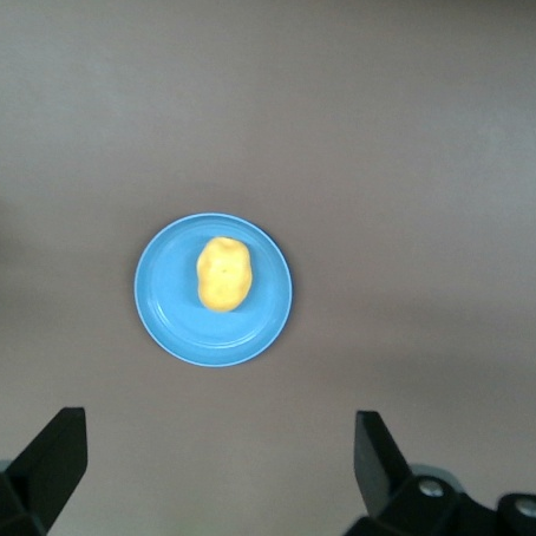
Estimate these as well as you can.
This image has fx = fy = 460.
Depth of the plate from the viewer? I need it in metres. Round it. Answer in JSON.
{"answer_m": 0.60}
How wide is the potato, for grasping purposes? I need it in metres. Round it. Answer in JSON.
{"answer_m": 0.06}
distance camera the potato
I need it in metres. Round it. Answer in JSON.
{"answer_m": 0.54}
